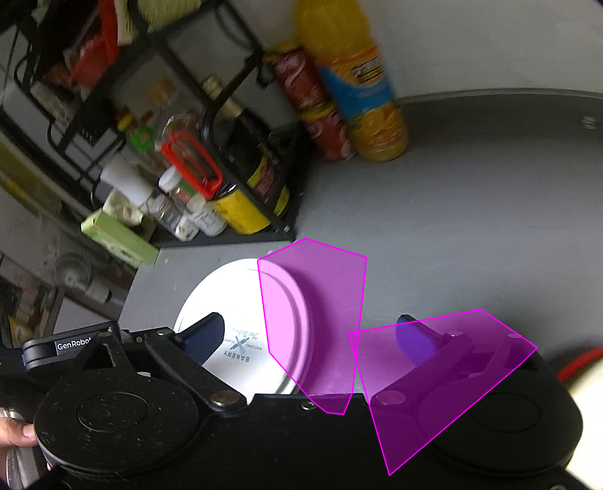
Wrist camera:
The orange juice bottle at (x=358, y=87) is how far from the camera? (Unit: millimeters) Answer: 275
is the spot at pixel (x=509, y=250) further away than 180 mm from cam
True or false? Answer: True
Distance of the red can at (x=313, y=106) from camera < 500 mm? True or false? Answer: True
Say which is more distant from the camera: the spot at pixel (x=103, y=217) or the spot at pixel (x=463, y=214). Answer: spot at pixel (x=103, y=217)
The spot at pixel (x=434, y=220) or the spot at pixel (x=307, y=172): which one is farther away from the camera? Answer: spot at pixel (x=307, y=172)
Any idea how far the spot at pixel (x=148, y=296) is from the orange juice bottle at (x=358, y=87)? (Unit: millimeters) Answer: 503
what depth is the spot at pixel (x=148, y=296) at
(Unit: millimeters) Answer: 473
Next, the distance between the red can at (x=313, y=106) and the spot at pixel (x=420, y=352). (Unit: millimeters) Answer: 336
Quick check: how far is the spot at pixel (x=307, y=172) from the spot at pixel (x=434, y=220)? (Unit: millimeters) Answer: 222
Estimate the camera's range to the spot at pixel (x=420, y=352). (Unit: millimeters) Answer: 105
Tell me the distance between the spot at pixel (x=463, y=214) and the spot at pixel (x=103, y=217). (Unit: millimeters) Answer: 575
